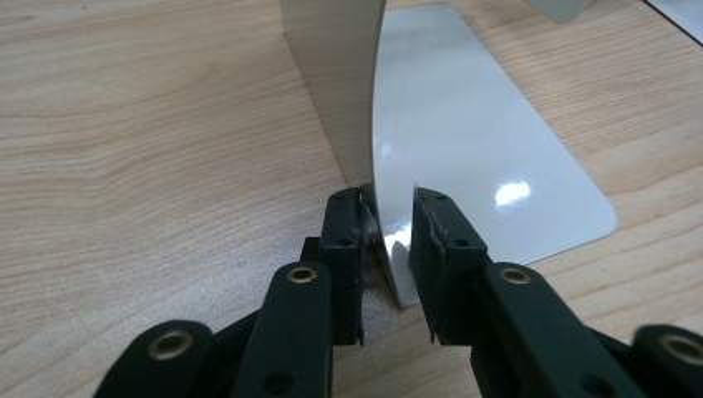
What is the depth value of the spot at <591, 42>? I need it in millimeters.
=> Roughly 177 mm from the viewpoint.
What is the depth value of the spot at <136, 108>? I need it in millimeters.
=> Roughly 139 mm from the viewpoint.
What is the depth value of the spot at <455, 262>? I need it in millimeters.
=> Roughly 71 mm from the viewpoint.
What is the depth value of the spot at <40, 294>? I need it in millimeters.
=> Roughly 101 mm from the viewpoint.
